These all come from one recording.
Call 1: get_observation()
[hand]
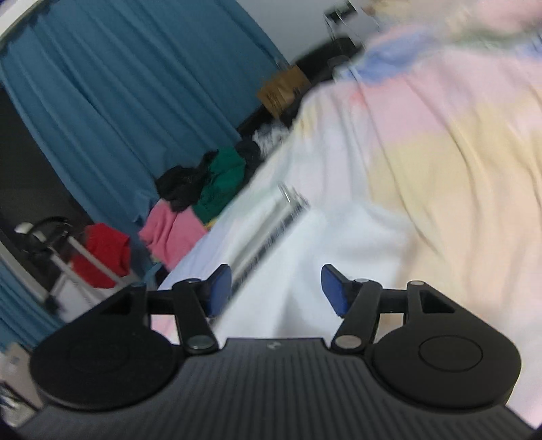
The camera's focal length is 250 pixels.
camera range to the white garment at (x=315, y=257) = 246 mm
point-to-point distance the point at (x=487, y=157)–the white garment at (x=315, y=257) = 207 mm
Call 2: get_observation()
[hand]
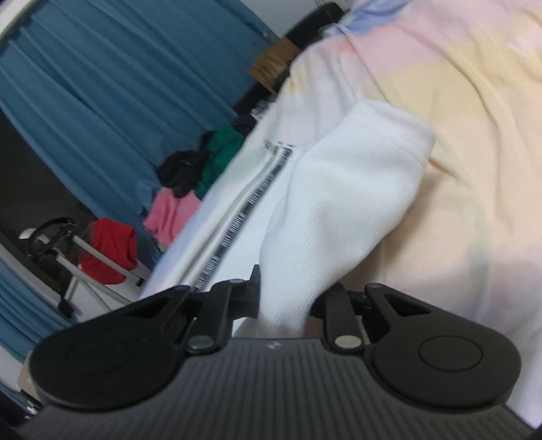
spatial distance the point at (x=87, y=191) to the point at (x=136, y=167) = 380 mm
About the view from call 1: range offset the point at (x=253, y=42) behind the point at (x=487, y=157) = 1546 mm
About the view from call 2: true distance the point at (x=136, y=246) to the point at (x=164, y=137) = 754 mm
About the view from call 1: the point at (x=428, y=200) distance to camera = 203 mm
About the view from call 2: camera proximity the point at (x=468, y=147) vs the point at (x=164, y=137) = the point at (x=468, y=147)
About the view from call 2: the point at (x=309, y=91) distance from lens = 365 mm
